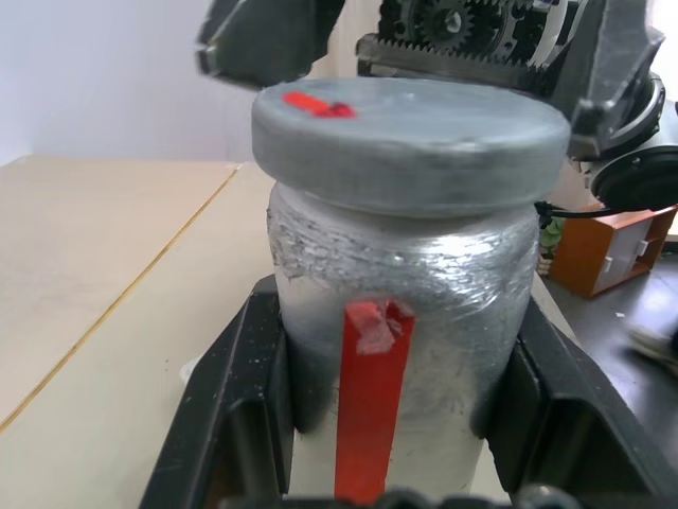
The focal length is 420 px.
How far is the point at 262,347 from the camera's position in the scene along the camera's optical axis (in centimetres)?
6.7

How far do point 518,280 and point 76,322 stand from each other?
0.373m

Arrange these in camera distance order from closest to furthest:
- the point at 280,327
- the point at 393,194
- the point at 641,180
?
1. the point at 393,194
2. the point at 280,327
3. the point at 641,180

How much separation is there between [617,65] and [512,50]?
0.057 m

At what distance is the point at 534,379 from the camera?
6.2cm

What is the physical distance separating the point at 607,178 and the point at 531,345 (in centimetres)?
27.4

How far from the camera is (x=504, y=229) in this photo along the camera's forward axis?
0.057 metres

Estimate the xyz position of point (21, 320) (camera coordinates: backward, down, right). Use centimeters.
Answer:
(-34.3, 5.4, -26.5)

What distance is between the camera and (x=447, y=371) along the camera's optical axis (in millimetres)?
62

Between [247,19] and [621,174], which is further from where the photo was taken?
[621,174]

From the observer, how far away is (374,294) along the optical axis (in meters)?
0.057

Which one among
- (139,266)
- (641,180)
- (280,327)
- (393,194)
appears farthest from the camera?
(139,266)

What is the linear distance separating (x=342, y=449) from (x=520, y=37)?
0.373 ft

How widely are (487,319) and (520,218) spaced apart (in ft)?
0.049

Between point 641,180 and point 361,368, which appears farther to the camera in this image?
point 641,180

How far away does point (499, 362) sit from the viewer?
0.065 m

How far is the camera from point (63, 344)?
1.042 ft

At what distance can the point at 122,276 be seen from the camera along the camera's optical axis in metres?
0.401

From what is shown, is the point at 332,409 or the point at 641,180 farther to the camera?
the point at 641,180

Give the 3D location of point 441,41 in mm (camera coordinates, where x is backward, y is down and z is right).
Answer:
(-120, -62, 30)

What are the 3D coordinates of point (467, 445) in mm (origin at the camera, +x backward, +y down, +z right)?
(-74, 34, 23)

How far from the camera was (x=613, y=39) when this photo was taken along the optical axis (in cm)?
6.7

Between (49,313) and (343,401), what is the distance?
0.380m
